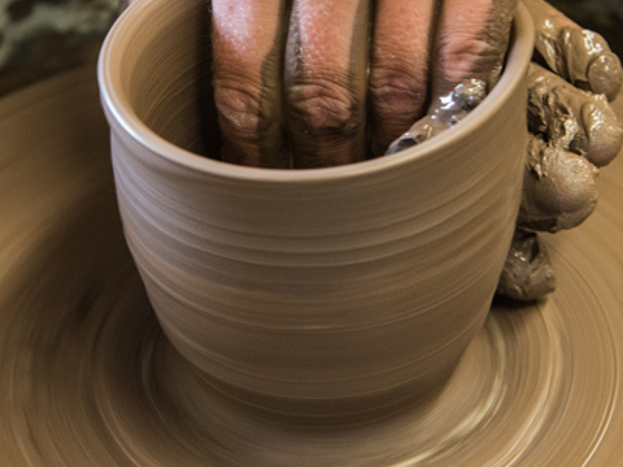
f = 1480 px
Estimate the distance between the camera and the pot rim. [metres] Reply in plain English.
In camera coordinates, the pot rim has a depth of 0.404m.
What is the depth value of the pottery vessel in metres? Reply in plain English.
The camera's distance to the pottery vessel comes out to 0.412m.
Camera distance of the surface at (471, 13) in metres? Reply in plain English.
From where the picture was taken, the surface at (471, 13) is about 0.469m away.
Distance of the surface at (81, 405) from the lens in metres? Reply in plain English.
The surface at (81, 405) is at a depth of 0.500m.
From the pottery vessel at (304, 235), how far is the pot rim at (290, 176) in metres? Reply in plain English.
The vector from the pottery vessel at (304, 235) to the pot rim at (290, 176) has a length of 0.019m.
